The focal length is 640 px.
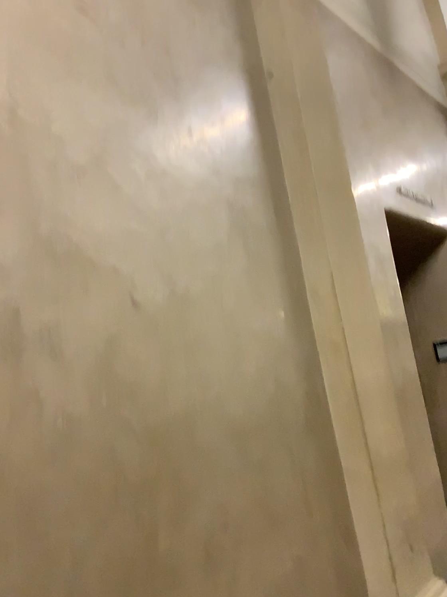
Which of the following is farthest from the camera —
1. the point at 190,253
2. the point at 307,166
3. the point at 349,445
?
the point at 307,166

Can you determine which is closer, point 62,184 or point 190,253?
point 62,184

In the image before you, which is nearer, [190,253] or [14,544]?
[14,544]

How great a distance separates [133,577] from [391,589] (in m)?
1.81

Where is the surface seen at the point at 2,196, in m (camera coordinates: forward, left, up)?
(2.02, 0.70, 0.32)

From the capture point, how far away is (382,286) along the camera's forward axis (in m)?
4.23

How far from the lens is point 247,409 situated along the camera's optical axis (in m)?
2.88

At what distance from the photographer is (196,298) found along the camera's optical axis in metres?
2.76

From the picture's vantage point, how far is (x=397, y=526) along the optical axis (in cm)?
344

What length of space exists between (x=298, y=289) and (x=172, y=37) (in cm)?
143

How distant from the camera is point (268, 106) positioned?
11.9 feet

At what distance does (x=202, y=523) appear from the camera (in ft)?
8.07

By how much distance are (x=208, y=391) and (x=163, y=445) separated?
379mm

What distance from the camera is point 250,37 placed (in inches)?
144

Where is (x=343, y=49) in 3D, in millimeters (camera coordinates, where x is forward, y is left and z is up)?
(4994, -930, 1926)

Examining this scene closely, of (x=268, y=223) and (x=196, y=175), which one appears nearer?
(x=196, y=175)

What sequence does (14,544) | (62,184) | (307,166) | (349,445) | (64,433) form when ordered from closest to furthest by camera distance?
(14,544)
(64,433)
(62,184)
(349,445)
(307,166)

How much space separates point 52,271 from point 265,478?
4.57ft

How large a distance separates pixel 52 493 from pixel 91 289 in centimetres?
71

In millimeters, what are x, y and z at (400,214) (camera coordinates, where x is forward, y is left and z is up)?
(4997, -1383, 655)

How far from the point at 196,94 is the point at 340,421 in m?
1.84

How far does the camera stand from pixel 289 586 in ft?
9.23

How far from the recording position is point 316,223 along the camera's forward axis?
356cm
